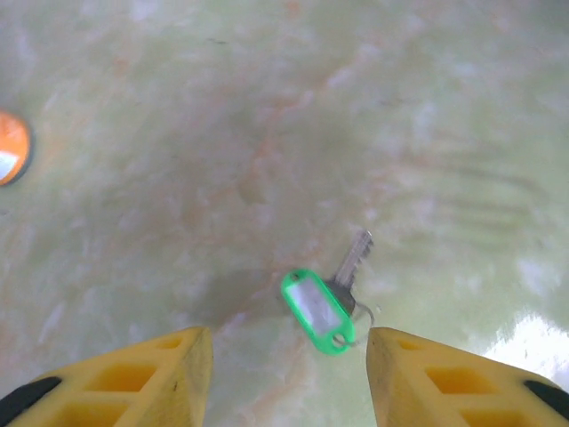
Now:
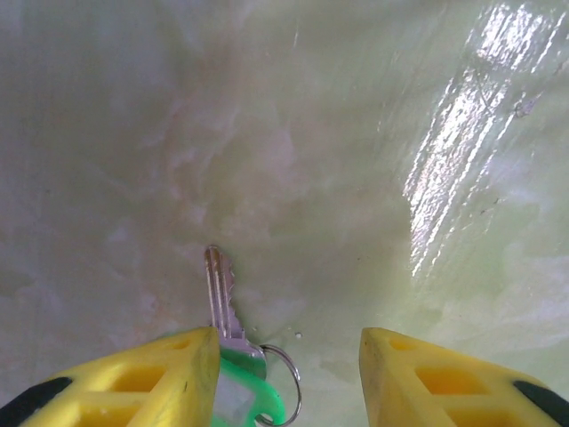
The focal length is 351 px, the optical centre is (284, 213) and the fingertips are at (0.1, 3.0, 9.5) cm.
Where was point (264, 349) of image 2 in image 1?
[357, 304]
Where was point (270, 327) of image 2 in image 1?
[366, 294]
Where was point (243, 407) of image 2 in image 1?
[328, 328]
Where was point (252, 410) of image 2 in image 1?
[334, 331]
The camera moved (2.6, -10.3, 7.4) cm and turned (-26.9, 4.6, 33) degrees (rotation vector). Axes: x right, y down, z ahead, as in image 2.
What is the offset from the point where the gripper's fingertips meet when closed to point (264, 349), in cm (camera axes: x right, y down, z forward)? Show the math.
Match in image 1: (357, 304)
Lens distortion: small
With the camera's turn undone = (357, 304) rotated by (26.9, -4.6, -33) degrees = (320, 98)
Shift in y = 98 - 349 = -251 px
Pixels from centre = 98 - 213 = -115 px
Depth = (focal length * move down - pixels from centre * move ahead) / shift = (351 * (-10.3) - (-115) * 7.4) / (-251) = (-3615.3 - (-851)) / (-251) = -2764.3 / (-251) = 11.0 cm
Right of the camera = (x - centre x) * depth / focal length = (264 - 284) * 11.0 / 351 = -0.6 cm
Down from the camera = (y - centre y) * depth / focal length = (349 - 213) * 11.0 / 351 = 4.3 cm
Offset = (right, down, depth) - fingertips = (-0.6, 4.3, 11.0) - (0.1, 3.0, 9.5) = (-0.7, 1.3, 1.5) cm
If I closed now, would that point be between the fingertips? no
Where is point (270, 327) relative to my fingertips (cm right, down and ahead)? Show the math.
Match in image 1: (366, 294)
Lens distortion: small
With the camera's turn undone = (366, 294) rotated by (26.9, -4.6, -33) degrees = (324, 84)
Shift in y = 84 - 327 = -243 px
Pixels from centre = 84 - 213 = -129 px
Depth = (focal length * move down - pixels from centre * move ahead) / shift = (351 * (-10.3) - (-129) * 7.4) / (-243) = (-3615.3 - (-954.6)) / (-243) = -2660.7 / (-243) = 10.9 cm
Right of the camera = (x - centre x) * depth / focal length = (270 - 284) * 10.9 / 351 = -0.4 cm
Down from the camera = (y - centre y) * depth / focal length = (327 - 213) * 10.9 / 351 = 3.5 cm
Offset = (right, down, depth) - fingertips = (-0.4, 3.5, 10.9) - (0.1, 3.0, 9.5) = (-0.5, 0.5, 1.4) cm
If I closed now, would that point be between the fingertips? maybe
